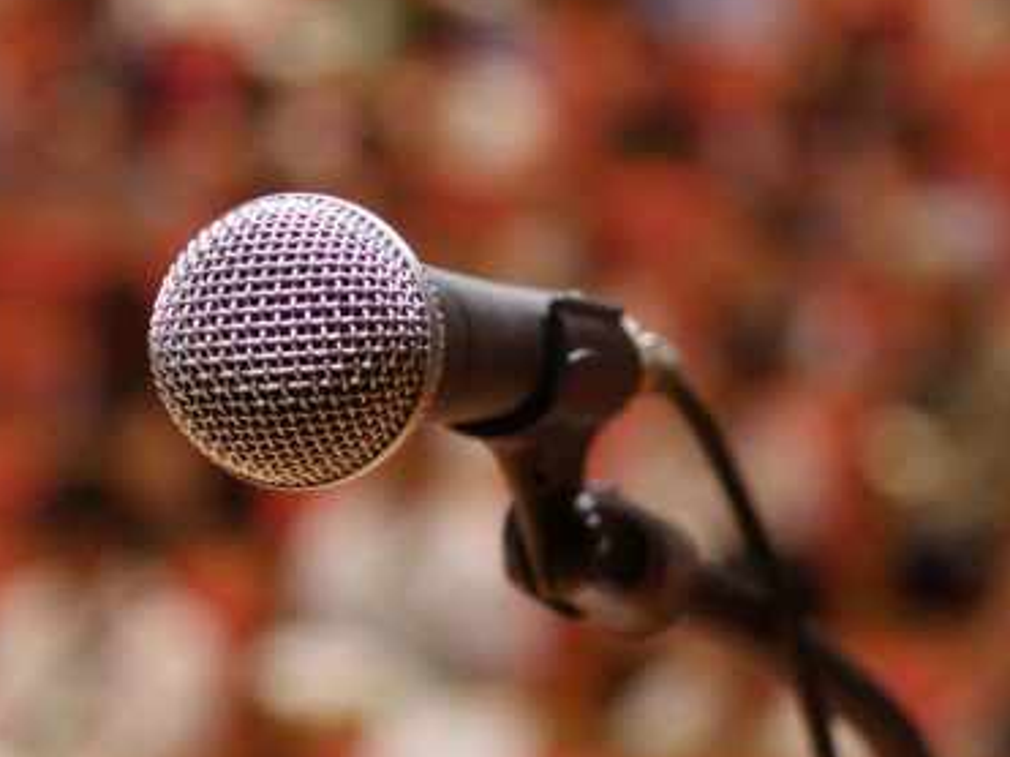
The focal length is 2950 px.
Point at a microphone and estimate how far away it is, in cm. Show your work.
Location: (363, 347)
Endpoints: (151, 330), (646, 363)
Apparent size = √((646 − 151)² + (363 − 330)²) = 496 px
True size ≈ 9.0 cm
Distance = focal length × true size / apparent size = 2950 × 9.0 / 496 = 53.5 cm
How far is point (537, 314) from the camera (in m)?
0.563
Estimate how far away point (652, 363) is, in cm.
58.3
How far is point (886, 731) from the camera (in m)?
0.610
